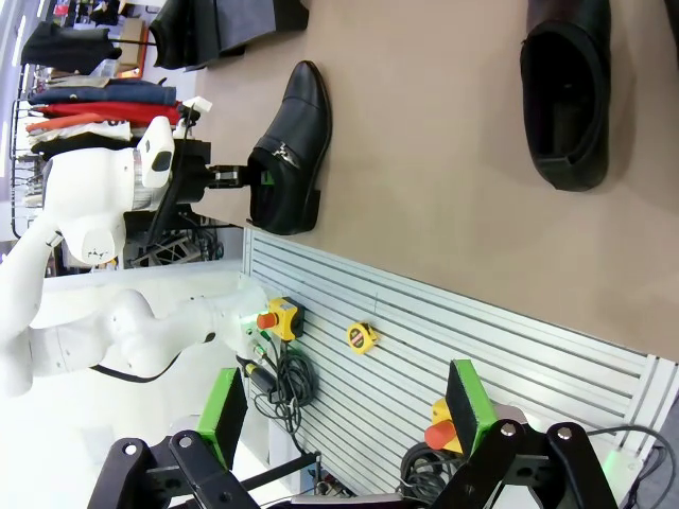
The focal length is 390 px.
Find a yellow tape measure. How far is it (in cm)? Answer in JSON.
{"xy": [361, 337], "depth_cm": 73.5}
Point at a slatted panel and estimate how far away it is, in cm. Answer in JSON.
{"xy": [424, 330], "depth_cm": 64.1}
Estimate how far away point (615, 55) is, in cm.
25.5
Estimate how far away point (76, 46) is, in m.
1.339
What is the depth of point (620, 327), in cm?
29.0
